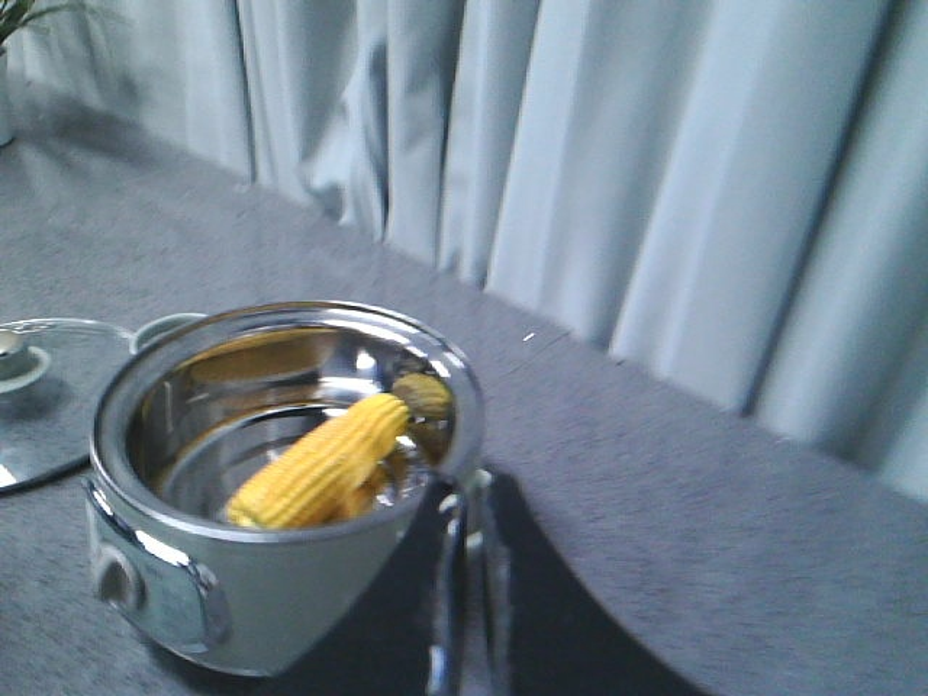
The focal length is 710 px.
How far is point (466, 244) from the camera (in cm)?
87.9
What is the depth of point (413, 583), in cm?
8.2
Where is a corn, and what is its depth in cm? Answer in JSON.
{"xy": [297, 492], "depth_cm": 43.4}
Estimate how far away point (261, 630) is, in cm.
37.9
